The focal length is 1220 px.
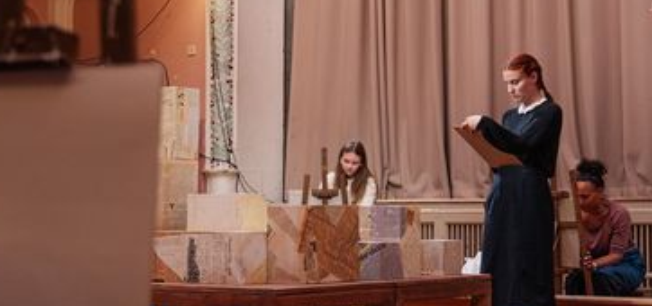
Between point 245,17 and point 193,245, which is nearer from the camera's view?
point 193,245

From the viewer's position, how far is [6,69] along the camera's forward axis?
1552 mm

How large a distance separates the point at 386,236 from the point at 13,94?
110 inches

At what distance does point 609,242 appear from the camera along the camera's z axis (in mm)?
6148

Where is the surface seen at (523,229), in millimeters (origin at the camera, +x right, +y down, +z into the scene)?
(782, 303, 4814)

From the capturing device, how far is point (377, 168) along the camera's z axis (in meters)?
8.72

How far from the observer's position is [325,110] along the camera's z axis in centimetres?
902

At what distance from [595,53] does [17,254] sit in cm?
658

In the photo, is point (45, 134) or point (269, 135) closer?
point (45, 134)

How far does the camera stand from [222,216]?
394 cm

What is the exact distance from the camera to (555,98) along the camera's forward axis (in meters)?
7.78

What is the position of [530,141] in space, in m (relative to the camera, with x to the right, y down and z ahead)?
(0.80, -0.05, 4.76)

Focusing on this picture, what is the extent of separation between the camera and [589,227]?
20.5 feet

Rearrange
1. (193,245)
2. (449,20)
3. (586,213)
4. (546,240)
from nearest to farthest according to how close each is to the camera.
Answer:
(193,245) < (546,240) < (586,213) < (449,20)

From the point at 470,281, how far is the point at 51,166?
3.03 meters

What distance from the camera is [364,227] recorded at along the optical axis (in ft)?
14.1

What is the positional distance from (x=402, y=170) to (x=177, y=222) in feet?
13.5

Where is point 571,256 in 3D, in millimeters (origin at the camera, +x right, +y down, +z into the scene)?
(1169, 492, 5760)

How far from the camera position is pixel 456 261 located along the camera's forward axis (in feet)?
15.1

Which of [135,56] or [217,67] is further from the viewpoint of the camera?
[217,67]

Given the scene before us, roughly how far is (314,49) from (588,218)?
338cm

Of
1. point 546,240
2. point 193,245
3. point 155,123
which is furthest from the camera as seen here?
point 546,240

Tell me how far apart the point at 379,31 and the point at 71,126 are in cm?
732
